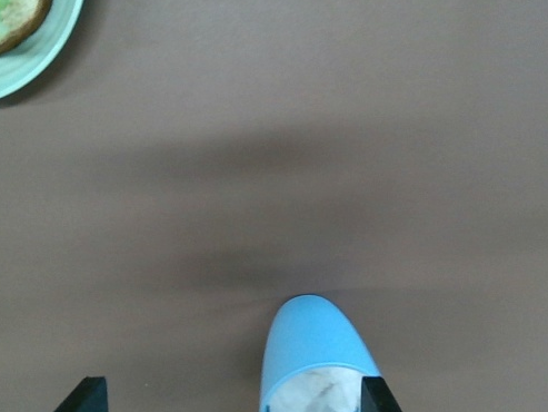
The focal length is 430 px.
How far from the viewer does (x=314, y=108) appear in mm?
297

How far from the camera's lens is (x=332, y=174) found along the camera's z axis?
310 millimetres

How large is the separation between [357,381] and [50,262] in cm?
23.9

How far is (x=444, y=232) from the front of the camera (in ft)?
1.074

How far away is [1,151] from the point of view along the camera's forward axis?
294 millimetres

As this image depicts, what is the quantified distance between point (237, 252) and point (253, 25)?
0.158 meters

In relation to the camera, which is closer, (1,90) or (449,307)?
(1,90)

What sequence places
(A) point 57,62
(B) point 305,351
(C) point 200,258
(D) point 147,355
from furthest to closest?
1. (D) point 147,355
2. (C) point 200,258
3. (A) point 57,62
4. (B) point 305,351

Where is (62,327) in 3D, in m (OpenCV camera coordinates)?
(-0.170, 0.098, 0.336)

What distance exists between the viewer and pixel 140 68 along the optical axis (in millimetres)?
283

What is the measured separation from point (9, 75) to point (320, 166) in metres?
0.210

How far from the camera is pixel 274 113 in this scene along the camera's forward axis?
0.971ft

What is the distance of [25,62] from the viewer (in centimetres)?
26.8

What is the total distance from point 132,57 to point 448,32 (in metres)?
0.206

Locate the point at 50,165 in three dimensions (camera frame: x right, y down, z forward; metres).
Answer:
(-0.157, -0.028, 0.299)

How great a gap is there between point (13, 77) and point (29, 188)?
0.258 ft

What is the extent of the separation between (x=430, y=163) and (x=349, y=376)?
0.520 feet

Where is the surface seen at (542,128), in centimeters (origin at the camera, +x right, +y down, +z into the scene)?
(18.9, -5.4, 30.8)

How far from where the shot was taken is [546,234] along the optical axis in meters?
0.332

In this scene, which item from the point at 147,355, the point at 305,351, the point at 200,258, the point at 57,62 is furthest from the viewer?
the point at 147,355

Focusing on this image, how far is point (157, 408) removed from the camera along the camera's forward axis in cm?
36.3

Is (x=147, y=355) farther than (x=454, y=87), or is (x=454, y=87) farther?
(x=147, y=355)
